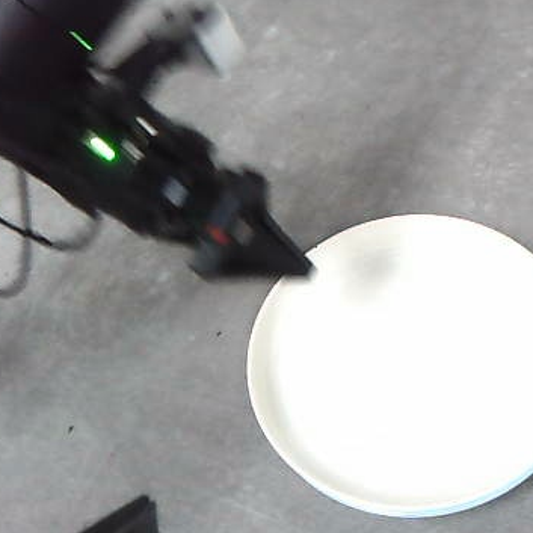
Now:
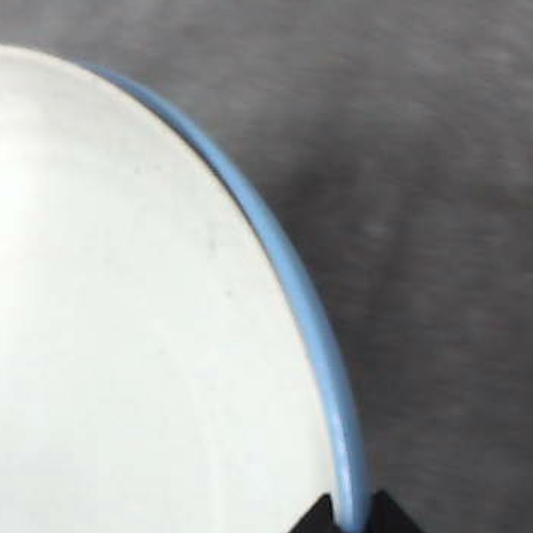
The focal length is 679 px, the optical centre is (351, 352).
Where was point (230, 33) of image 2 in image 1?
[317, 115]
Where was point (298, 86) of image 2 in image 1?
[354, 147]
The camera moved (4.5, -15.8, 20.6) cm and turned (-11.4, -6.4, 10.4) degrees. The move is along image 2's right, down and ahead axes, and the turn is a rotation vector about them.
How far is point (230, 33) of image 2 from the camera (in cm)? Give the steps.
In image 1: (317, 115)
Lens distortion: small
Without the rotation = (317, 115) rotated by (11.4, 6.4, -10.4) degrees = (334, -44)
Disparity in x = 334 - 230 = 104 px
Pixels from centre = 334 - 351 = -17 px
Depth = (focal length * move right - pixels from centre * move ahead) / disparity = (679 * 4.5 - (-17) * 20.6) / 104 = (3055.5 - (-350.2)) / 104 = 3405.7 / 104 = 32.7 cm
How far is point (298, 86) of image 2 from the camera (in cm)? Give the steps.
In image 1: (354, 147)
Lens distortion: small
Without the rotation = (354, 147) rotated by (11.4, 6.4, -10.4) degrees = (380, -17)
Disparity in y = -17 - 86 = -103 px
Pixels from centre = -17 - 352 = -369 px
Depth = (focal length * move down - pixels from centre * move ahead) / disparity = (679 * (-15.8) - (-369) * 20.6) / (-103) = (-10728.2 - (-7601.4)) / (-103) = -3126.8 / (-103) = 30.4 cm
